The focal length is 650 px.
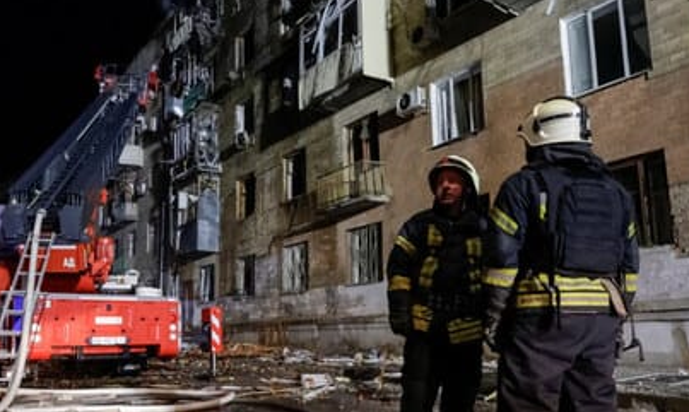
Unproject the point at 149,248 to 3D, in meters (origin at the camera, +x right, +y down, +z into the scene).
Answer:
(-8.87, 1.94, 28.93)

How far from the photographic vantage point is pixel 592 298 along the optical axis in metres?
3.07

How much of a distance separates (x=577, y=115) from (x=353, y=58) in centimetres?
1363

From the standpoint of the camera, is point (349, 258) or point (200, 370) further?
point (349, 258)

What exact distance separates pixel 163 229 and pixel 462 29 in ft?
57.3

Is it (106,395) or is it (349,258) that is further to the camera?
(349,258)

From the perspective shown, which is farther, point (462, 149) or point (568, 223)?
point (462, 149)

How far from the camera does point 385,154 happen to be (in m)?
16.6

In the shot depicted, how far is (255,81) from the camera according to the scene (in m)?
22.9

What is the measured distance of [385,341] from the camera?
1544 cm

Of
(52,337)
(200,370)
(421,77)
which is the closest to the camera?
(52,337)

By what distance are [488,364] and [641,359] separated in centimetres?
262

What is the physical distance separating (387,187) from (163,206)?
590 inches

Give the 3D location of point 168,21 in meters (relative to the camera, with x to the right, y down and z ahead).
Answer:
(-8.50, -8.90, 30.54)

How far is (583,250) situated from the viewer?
3107 mm

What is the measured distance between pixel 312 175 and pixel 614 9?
970 centimetres

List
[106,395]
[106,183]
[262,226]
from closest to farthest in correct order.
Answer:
[106,395], [262,226], [106,183]

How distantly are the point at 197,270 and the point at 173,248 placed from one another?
2.11 metres

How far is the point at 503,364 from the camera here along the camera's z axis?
10.2ft

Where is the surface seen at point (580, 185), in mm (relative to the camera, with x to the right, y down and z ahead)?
(1117, -100, 3187)

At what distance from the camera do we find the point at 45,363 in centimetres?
1149

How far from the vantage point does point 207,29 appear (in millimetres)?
26487

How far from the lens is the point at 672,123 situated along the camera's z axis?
10.6 meters
